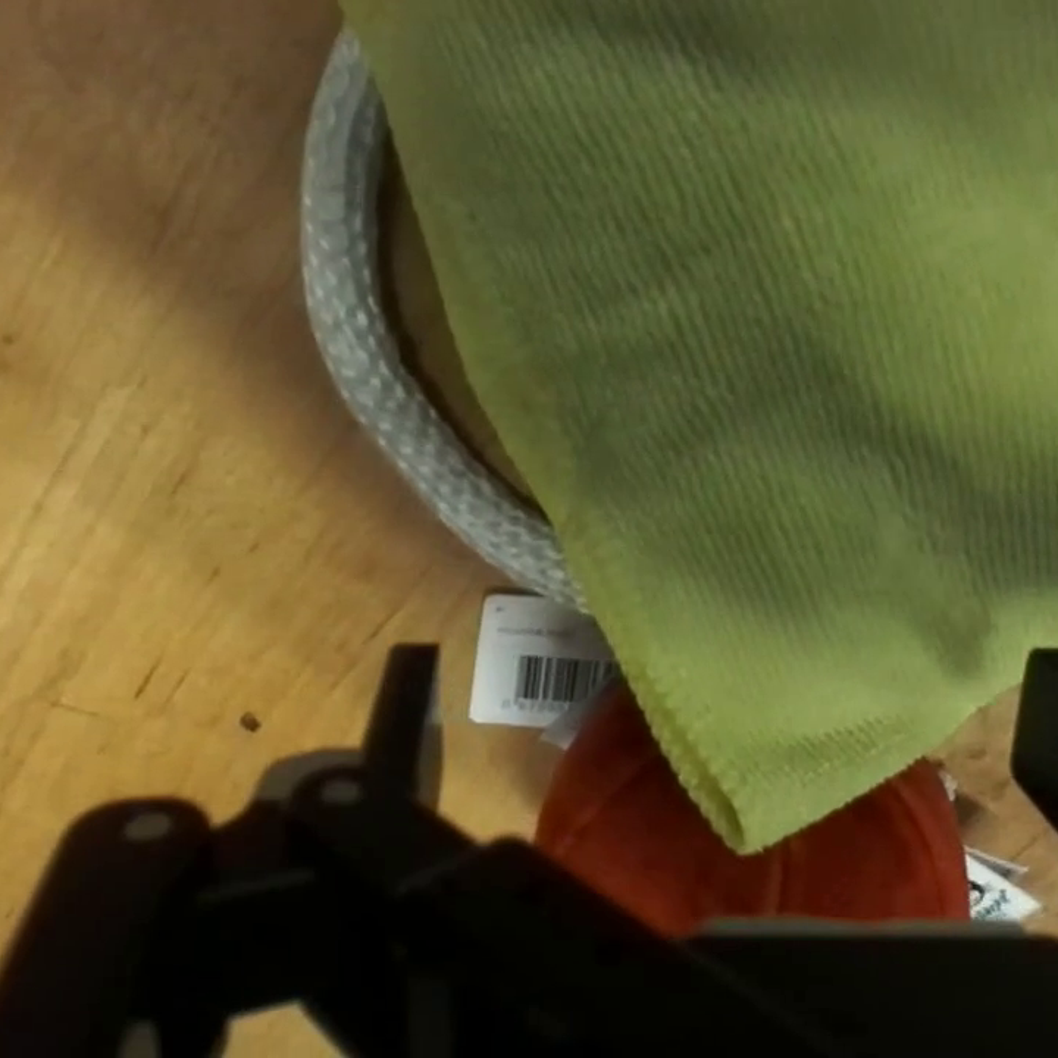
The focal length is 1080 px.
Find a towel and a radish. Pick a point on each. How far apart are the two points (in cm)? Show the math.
Towel: pixel (833, 366), depth ≈ 15.3 cm
Radish: pixel (637, 858), depth ≈ 18.1 cm
Gap across the image ≈ 8.2 cm
Depth gap = 18.1 - 15.3 = 2.8 cm
Total distance = sqrt(gap across the image^2 + depth gap^2) = sqrt(8.2^2 + 2.8^2) = 8.7 cm
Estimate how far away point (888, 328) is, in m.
0.150
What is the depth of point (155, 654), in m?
0.233
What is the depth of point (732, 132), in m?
0.140
